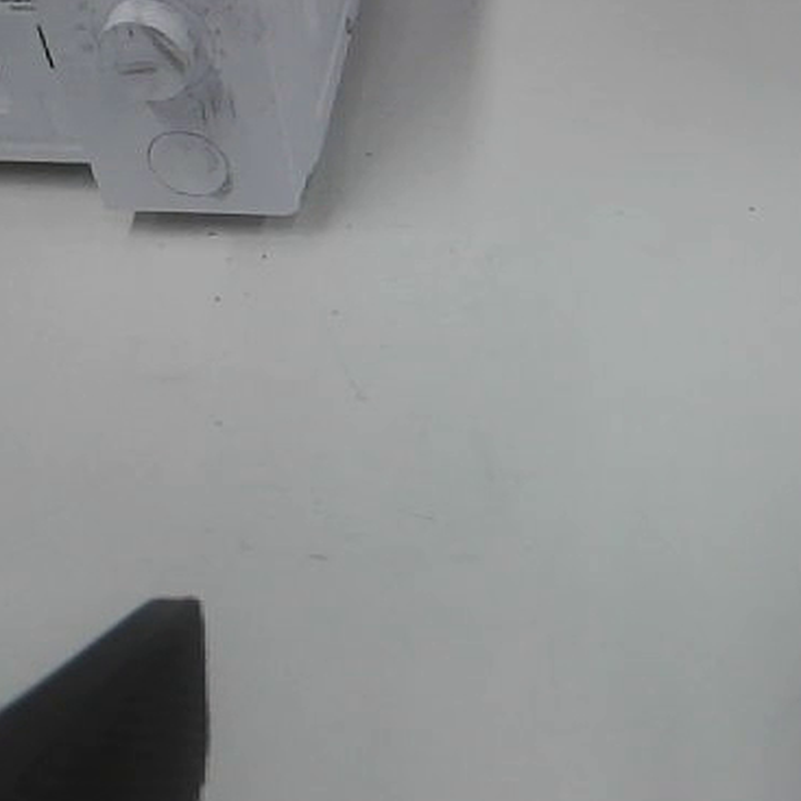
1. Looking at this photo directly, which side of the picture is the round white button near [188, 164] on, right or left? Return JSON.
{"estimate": "left"}
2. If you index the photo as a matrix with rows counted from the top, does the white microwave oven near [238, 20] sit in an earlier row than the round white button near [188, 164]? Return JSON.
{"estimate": "yes"}
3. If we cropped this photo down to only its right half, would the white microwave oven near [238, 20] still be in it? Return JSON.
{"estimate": "no"}
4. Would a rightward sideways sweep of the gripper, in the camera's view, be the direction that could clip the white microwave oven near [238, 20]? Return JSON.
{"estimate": "no"}
